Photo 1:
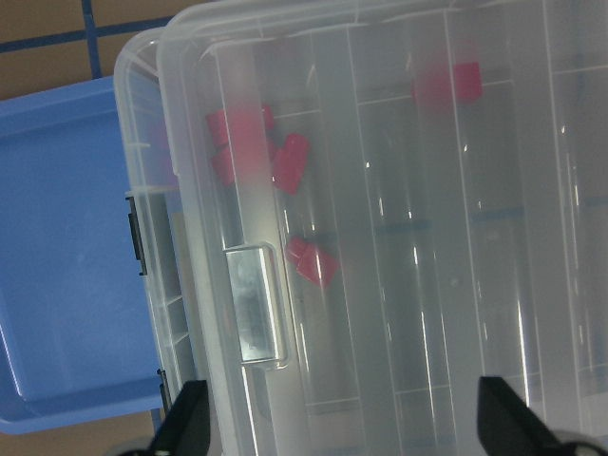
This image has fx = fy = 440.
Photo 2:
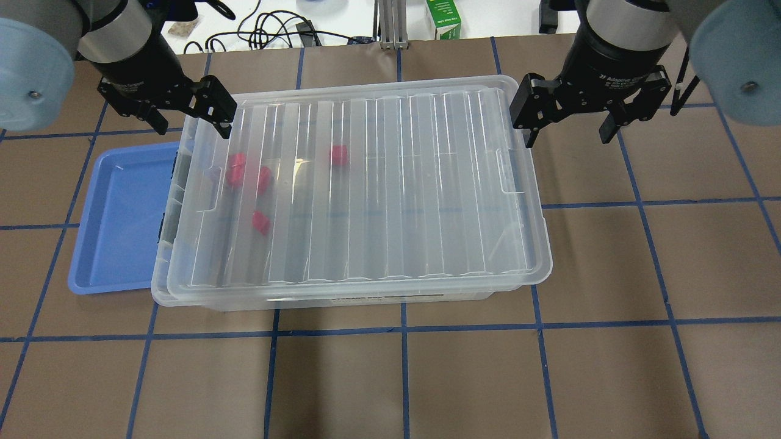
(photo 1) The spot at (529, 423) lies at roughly 11.5 cm from the camera.
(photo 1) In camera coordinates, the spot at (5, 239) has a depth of 46.1 cm.
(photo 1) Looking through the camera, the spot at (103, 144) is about 45.0 cm away.
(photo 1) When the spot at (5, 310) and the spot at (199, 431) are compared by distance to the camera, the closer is the spot at (199, 431).
